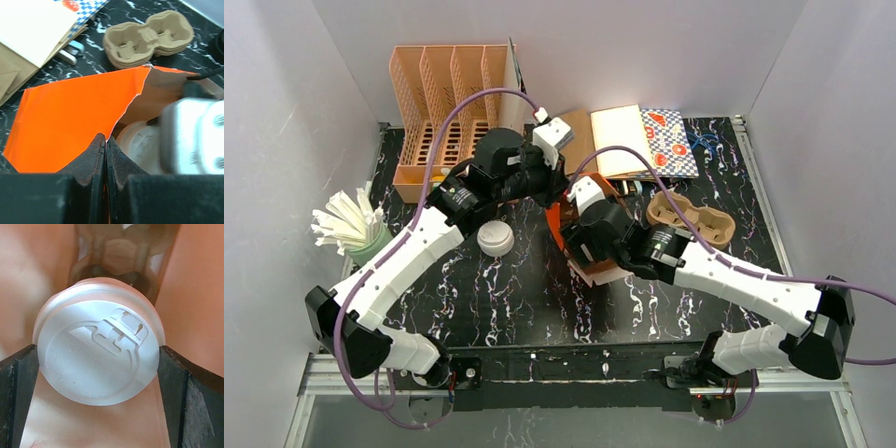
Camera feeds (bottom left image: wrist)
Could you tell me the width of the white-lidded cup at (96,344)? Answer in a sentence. The real width of the white-lidded cup at (96,344) is roughly 0.081 meters.
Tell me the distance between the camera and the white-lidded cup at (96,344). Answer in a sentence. In camera coordinates, the white-lidded cup at (96,344) has a depth of 0.140 meters.
